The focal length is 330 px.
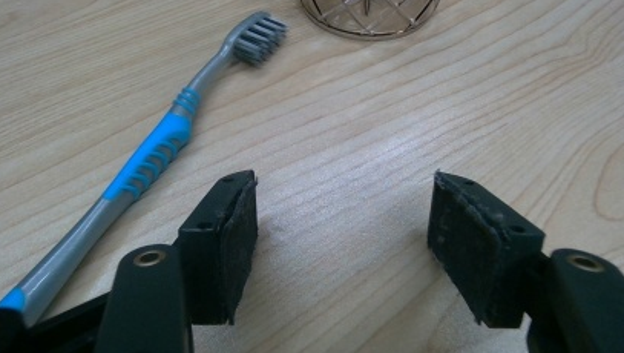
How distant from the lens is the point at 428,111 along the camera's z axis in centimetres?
13.4

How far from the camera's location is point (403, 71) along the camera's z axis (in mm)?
146

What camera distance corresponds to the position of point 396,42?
15.6 centimetres

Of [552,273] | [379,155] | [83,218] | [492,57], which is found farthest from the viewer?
[492,57]

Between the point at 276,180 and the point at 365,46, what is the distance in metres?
0.08

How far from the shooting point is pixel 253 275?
10.1 centimetres

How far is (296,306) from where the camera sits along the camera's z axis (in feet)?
0.32

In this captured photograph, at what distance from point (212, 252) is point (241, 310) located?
0.125 feet

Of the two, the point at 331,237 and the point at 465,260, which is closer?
the point at 465,260

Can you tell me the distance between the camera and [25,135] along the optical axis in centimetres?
12.7

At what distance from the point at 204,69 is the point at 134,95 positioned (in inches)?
1.30

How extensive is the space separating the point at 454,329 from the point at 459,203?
4.0cm

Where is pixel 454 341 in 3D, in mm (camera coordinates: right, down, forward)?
(40, 46, 92)

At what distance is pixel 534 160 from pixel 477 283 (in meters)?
0.07

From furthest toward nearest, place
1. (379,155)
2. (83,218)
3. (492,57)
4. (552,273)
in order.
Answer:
(492,57) → (379,155) → (83,218) → (552,273)

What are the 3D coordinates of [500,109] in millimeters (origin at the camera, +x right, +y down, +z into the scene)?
(77, -27, 135)

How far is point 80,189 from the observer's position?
0.379ft

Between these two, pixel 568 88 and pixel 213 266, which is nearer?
pixel 213 266

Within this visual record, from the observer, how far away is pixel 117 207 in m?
0.10

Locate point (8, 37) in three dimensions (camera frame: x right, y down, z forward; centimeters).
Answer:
(-14.4, -6.6, 15.7)

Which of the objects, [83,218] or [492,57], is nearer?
[83,218]

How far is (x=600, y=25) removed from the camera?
163mm

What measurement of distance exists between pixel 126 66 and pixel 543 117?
0.18 meters
